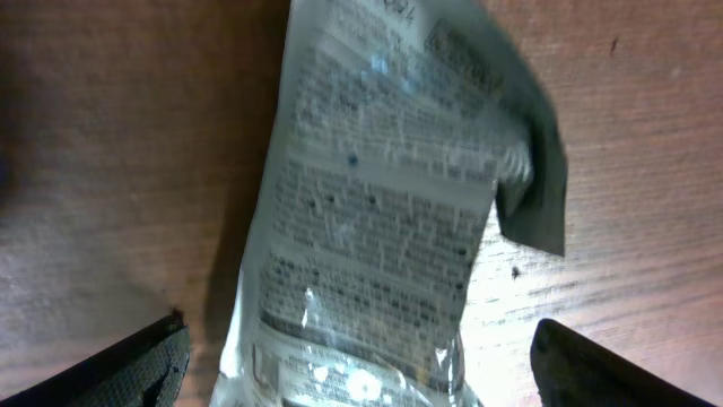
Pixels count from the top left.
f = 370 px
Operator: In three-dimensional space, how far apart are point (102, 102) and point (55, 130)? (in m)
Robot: 0.01 m
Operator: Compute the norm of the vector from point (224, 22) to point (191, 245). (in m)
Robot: 0.05 m
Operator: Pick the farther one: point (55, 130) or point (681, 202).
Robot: point (681, 202)
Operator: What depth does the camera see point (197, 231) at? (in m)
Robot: 0.09 m
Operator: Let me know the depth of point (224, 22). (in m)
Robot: 0.07 m
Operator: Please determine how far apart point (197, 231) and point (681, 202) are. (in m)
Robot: 0.14 m
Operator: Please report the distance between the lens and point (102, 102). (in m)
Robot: 0.07 m
